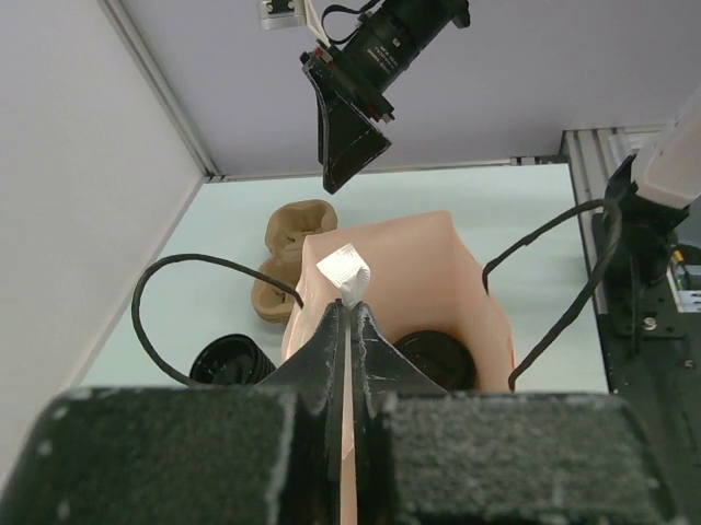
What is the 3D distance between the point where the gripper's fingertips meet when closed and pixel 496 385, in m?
0.20

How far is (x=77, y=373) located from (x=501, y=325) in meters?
0.66

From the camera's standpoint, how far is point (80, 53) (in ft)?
2.17

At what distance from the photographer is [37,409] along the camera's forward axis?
23.49 inches

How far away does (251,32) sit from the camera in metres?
0.71

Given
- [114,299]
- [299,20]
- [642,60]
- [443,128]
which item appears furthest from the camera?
[443,128]

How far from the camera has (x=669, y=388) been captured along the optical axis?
1.450ft

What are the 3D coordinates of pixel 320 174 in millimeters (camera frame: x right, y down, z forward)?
(-68, -182, 854)

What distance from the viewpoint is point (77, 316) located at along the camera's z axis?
0.66 meters

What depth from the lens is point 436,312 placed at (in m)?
0.40

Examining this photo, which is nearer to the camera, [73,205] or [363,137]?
[363,137]

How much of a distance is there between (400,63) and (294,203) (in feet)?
1.08

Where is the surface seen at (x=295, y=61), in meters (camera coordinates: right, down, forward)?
(-0.102, -0.353, 0.736)

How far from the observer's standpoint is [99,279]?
69.3 cm

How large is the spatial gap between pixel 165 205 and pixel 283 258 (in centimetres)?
36.7

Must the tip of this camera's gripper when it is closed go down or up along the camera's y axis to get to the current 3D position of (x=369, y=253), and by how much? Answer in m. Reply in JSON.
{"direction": "up", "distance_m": 0.028}

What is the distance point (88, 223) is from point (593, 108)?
0.84m

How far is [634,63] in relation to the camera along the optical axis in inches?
25.11

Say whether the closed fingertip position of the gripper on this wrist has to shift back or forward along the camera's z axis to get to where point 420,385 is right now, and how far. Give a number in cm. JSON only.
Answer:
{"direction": "back", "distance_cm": 6.9}

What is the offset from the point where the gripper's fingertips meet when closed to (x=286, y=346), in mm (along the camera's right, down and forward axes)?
(-42, 34, 124)

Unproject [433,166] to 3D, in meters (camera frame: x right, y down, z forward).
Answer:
(0.145, -0.183, 0.789)

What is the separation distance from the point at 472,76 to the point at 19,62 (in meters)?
0.66

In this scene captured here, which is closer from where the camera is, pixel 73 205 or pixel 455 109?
pixel 73 205

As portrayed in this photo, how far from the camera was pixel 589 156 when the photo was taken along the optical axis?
68.8 cm

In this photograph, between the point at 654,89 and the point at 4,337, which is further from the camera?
the point at 654,89

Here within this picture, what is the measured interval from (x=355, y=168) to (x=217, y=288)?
1.252 ft

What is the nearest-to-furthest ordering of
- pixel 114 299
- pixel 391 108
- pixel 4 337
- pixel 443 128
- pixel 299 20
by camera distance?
pixel 299 20, pixel 391 108, pixel 4 337, pixel 114 299, pixel 443 128
